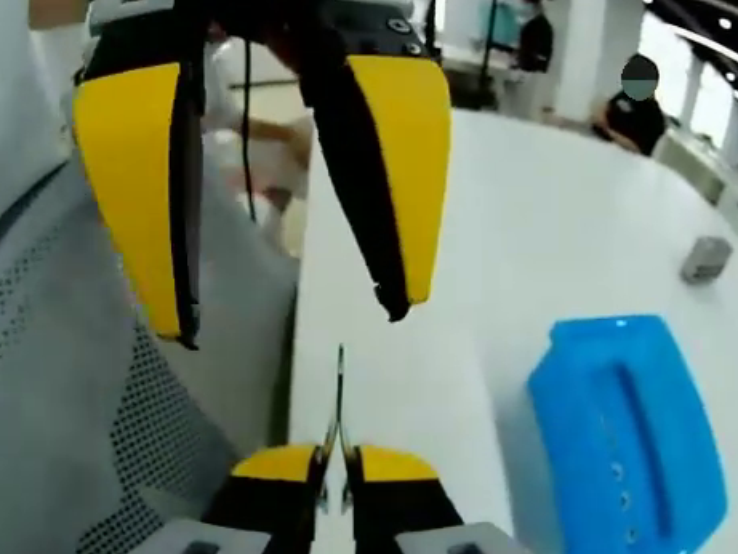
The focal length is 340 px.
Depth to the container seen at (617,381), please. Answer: 20.5 cm
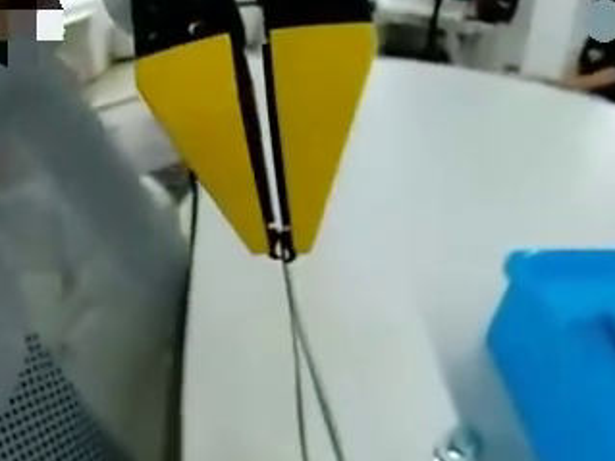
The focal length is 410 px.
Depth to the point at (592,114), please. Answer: 62.5 cm
